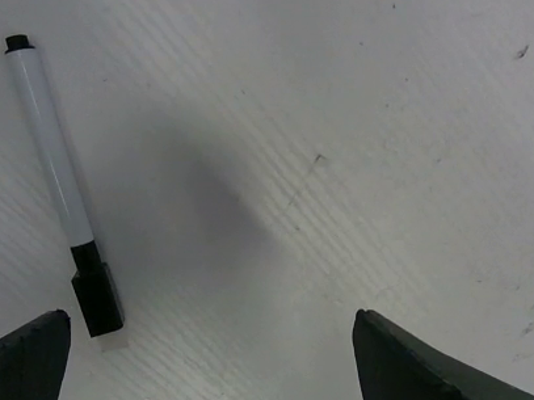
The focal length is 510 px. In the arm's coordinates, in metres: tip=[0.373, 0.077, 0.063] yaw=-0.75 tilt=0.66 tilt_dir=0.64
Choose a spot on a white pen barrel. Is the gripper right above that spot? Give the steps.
White pen barrel: pixel (24, 58)
Where the gripper would land: (205, 277)
Offset right in the picture ≈ -0.059 m
Offset up in the picture ≈ 0.079 m
Picture right, in the arm's axes = (cos(yaw), sin(yaw)) = (cos(-0.75), sin(-0.75)) = (0.732, -0.682)
Picture up, in the arm's axes = (-sin(yaw), cos(yaw)) = (0.682, 0.732)
Move = offset right × picture right + offset up × picture up = -0.059 × (0.732, -0.682) + 0.079 × (0.682, 0.732) = (0.011, 0.098) m
Goal = tip + move = (0.373, 0.077) + (0.011, 0.098) = (0.384, 0.175) m
Length of the move = √(0.011² + 0.098²) = 0.099 m
Lined up (within 0.02 m)? 0.099 ≥ 0.02, so no
